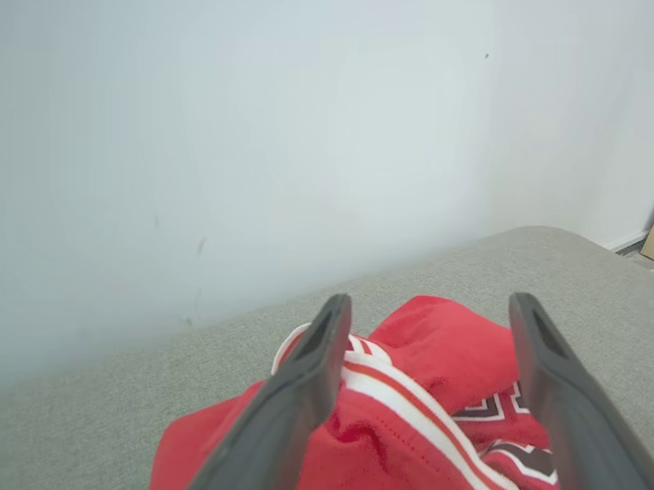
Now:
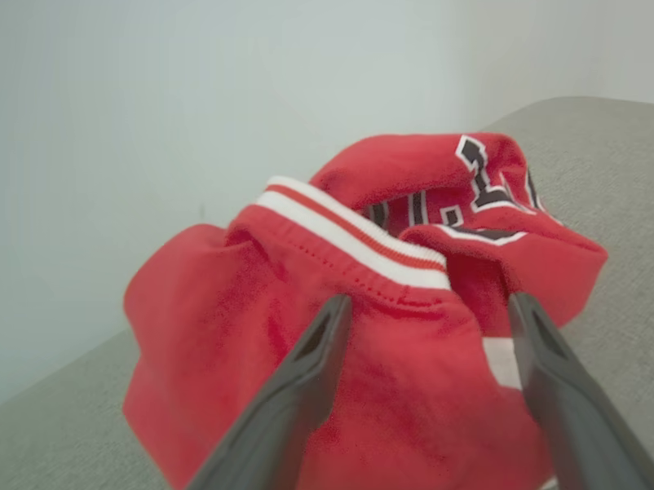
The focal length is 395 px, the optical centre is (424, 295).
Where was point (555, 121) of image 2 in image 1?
[554, 261]
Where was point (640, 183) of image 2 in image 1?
[621, 357]
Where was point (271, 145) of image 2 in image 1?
[293, 205]
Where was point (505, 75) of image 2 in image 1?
[513, 192]
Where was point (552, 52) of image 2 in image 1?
[556, 182]
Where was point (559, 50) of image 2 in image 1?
[563, 182]
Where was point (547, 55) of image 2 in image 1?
[552, 184]
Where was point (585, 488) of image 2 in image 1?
on the gripper
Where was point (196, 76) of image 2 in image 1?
[245, 129]
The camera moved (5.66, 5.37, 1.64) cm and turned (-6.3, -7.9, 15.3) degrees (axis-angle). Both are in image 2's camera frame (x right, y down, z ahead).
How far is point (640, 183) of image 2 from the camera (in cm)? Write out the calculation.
In image 1: (621, 357)
Lens distortion: small
With the camera's turn undone = (621, 357) rotated by (6.3, 7.9, -15.3) degrees = (698, 251)
Disparity in y = 251 - 183 = 68 px
Pixels from centre = 251 - 295 = -44 px
Depth = (focal length * move down - pixels from centre * move ahead) / disparity = (395 * 5.37 - (-44) * 1.64) / 68 = (2121.15 - (-72.16)) / 68 = 2193.31 / 68 = 32.3 cm
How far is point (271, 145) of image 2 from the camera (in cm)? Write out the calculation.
In image 1: (293, 205)
Lens distortion: small
With the camera's turn undone = (293, 205) rotated by (6.3, 7.9, -15.3) degrees = (324, 194)
Disparity in x = 324 - 271 = 53 px
Pixels from centre = 324 - 424 = -100 px
Depth = (focal length * move right - pixels from centre * move ahead) / disparity = (395 * 5.66 - (-100) * 1.64) / 53 = (2235.7 - (-164)) / 53 = 2399.7 / 53 = 45.3 cm
